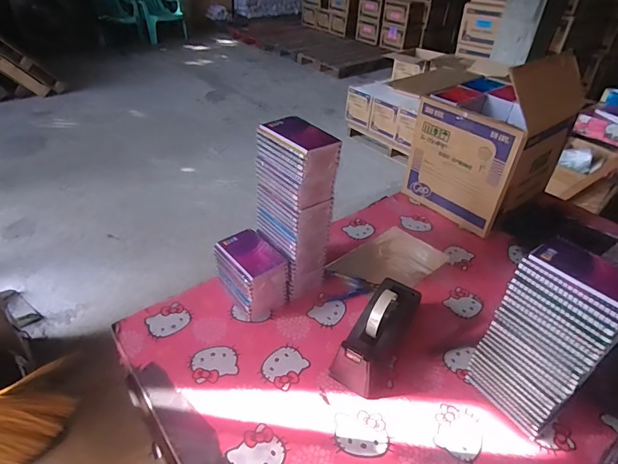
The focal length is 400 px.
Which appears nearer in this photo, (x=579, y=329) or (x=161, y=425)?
(x=579, y=329)

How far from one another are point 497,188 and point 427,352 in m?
0.457

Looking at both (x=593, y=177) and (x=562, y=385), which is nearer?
(x=562, y=385)

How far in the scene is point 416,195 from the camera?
1.183 metres

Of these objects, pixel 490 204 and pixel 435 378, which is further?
pixel 490 204

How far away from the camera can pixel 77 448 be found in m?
1.454

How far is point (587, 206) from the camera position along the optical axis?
226.7 centimetres

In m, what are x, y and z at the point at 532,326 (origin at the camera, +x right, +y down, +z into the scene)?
(0.321, 0.137, 0.576)

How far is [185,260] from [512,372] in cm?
188.8

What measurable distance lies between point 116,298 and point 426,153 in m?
1.719

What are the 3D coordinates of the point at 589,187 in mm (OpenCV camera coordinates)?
(1543, -246, 2206)

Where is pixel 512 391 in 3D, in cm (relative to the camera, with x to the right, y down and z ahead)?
(32.6, 25.7, 64.3)

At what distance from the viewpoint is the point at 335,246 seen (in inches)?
39.23

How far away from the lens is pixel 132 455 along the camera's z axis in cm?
145.7

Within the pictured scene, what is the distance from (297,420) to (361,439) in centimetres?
10.3

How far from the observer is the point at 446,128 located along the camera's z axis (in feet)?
3.372

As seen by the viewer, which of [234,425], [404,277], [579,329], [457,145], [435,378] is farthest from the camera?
[457,145]

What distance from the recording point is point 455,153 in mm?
1034

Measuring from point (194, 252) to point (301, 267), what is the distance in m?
1.554

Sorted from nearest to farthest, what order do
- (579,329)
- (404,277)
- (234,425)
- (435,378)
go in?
1. (579,329)
2. (234,425)
3. (435,378)
4. (404,277)

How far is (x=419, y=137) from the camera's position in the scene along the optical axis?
109.5 cm

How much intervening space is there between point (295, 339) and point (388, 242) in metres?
0.394

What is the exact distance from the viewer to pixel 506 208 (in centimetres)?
104.4
